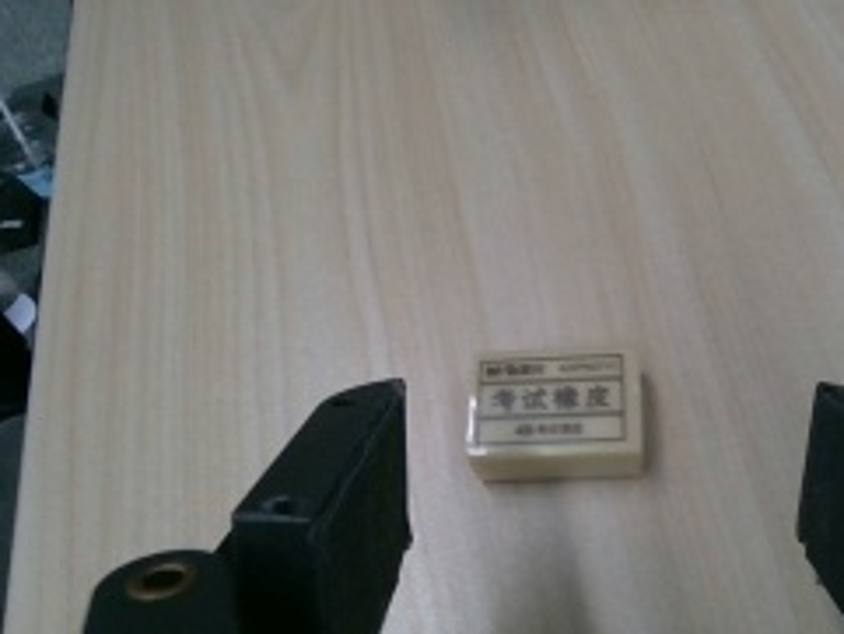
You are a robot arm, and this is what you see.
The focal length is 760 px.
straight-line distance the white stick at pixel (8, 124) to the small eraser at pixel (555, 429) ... 1245 mm
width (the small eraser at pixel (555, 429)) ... 31 mm
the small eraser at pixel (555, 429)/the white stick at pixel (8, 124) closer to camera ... The small eraser
